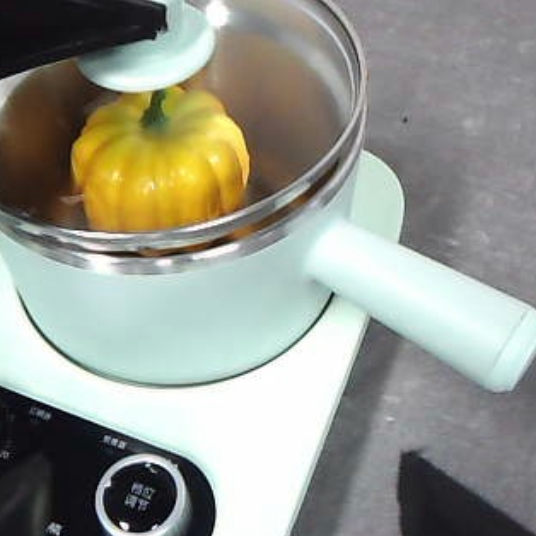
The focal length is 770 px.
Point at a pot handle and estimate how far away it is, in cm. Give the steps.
Position in the image: (466, 323)
Opposite edges: (325, 233), (530, 361)
Size in pixels = sqrt((530 - 325)^2 + (361 - 233)^2) = 242 px
True size: about 8.2 cm
Distance = focal length * true size / size in pixels = 770 * 8.2 / 242 = 26.1 cm
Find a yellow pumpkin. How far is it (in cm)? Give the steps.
Position in the image: (159, 161)
Opposite edges: (74, 172), (244, 145)
Size in pixels = sqrt((244 - 74)^2 + (172 - 145)^2) = 172 px
True size: about 7.6 cm
Distance = focal length * true size / size in pixels = 770 * 7.6 / 172 = 34.0 cm
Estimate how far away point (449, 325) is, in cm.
26.0
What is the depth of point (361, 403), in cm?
37.4
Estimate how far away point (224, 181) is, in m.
0.333
